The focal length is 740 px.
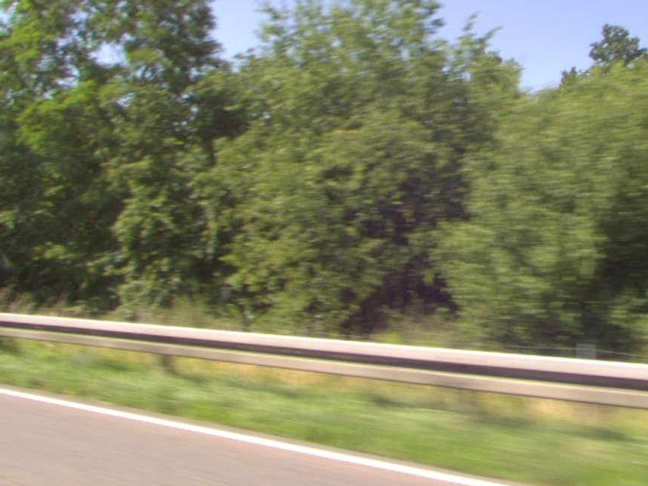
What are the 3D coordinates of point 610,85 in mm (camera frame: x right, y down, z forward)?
(6657, -3540, 16315)

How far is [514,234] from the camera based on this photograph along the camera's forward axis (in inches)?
601

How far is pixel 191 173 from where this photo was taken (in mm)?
22853

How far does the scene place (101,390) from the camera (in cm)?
859

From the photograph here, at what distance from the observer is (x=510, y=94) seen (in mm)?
25781

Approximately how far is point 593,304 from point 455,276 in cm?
309

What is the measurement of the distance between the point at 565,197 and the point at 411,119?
822cm

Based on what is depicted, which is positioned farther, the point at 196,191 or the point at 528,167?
the point at 196,191

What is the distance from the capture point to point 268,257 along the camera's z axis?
17.7 m

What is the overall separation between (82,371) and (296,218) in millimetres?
10042

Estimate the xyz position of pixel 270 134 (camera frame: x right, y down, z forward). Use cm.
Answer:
(-146, -307, 2233)

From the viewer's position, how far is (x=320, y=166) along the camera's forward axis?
19118mm

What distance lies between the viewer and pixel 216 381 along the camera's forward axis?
837 centimetres

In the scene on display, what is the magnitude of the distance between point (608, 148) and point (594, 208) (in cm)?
132

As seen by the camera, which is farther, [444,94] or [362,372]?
[444,94]

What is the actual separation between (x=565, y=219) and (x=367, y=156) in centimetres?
541

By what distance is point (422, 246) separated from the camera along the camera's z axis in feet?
60.8

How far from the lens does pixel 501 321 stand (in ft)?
51.6

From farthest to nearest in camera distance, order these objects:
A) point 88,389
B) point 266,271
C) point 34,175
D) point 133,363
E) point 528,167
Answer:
point 34,175 > point 266,271 > point 528,167 > point 133,363 > point 88,389

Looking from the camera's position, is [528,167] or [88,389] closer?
[88,389]

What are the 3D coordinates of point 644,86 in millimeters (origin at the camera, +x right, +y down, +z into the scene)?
(7205, -3425, 15690)

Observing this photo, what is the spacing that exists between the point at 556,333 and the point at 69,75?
71.2 feet

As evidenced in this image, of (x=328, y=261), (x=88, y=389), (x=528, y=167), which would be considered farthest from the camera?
(x=328, y=261)
